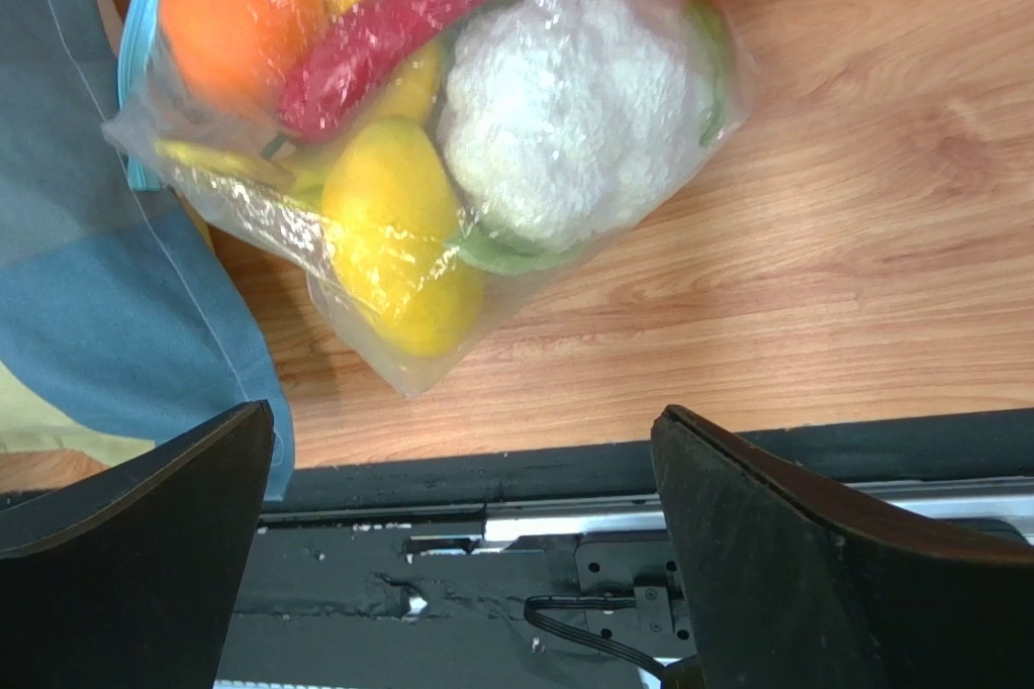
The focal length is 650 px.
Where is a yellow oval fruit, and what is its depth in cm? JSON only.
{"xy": [389, 202], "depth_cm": 24.7}
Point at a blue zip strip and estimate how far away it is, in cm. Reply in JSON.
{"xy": [142, 12], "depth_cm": 27.8}
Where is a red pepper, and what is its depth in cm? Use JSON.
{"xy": [402, 15], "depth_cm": 24.5}
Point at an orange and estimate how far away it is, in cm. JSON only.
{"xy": [241, 27], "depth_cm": 25.8}
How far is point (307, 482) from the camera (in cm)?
41.4
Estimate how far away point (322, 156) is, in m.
0.254
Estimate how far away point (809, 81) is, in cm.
27.4
